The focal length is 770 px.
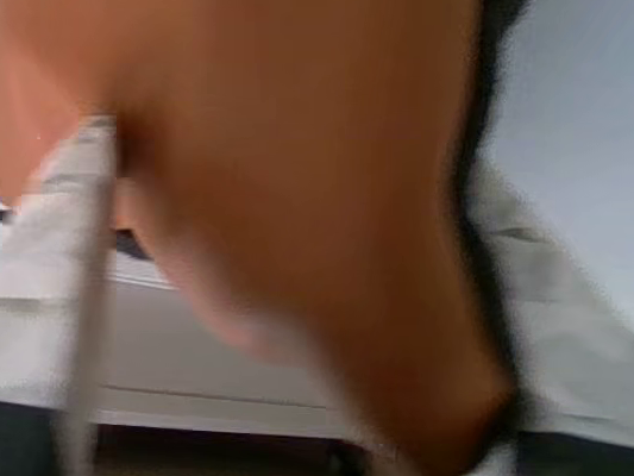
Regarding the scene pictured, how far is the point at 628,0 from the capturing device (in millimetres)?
655

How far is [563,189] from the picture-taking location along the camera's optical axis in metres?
0.686

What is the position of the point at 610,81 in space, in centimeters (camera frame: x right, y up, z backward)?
(23.6, 12.9, -66.2)

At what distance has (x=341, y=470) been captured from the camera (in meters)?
0.911

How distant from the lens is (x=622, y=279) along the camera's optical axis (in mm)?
641

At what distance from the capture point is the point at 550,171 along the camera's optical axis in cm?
69.8

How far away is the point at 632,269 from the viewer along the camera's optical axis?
63.8 cm

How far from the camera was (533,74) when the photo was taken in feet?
2.357

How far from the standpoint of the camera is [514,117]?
72.8 centimetres

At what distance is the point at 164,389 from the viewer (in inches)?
25.11
